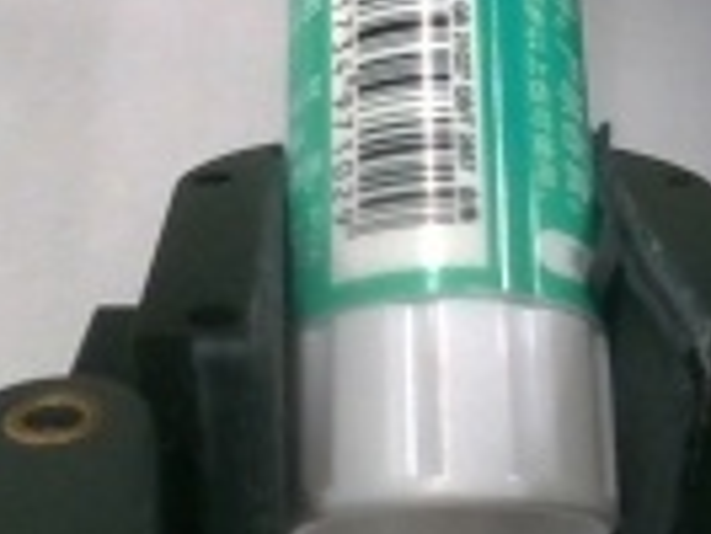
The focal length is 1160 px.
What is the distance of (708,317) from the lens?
7.9 cm

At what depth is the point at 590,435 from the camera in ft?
0.292

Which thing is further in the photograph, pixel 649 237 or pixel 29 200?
pixel 29 200

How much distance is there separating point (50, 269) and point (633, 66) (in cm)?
12.6

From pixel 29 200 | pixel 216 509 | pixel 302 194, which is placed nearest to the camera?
pixel 216 509

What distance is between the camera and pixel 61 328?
0.208 meters

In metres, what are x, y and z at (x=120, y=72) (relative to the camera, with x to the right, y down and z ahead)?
(-0.047, -0.039, 0.236)

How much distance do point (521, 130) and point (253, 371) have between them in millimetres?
31

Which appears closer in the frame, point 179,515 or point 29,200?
point 179,515

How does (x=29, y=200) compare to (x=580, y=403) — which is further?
(x=29, y=200)

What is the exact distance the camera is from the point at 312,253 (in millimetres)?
95

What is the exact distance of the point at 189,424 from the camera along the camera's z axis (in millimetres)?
78

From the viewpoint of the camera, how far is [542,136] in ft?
0.311

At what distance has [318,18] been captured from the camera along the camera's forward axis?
4.09 inches

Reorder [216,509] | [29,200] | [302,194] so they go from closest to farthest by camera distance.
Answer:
[216,509] → [302,194] → [29,200]

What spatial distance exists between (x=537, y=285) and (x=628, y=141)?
6.06 inches

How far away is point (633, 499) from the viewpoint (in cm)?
8.9

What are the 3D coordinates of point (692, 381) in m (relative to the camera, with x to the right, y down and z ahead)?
(0.023, 0.008, 0.079)

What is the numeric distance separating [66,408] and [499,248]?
0.035m

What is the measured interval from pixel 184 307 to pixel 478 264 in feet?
0.076

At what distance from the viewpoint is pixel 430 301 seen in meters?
0.088

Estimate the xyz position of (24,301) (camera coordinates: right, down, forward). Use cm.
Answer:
(-6.0, 0.7, 21.0)

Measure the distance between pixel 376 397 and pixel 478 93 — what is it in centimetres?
2.7
